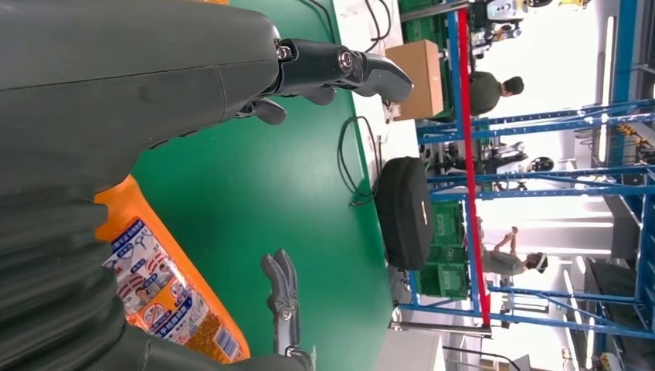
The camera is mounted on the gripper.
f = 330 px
Q1. Depth to point [145, 321], please. Answer in cm. Roughly is fine. Number only.
A1. 24

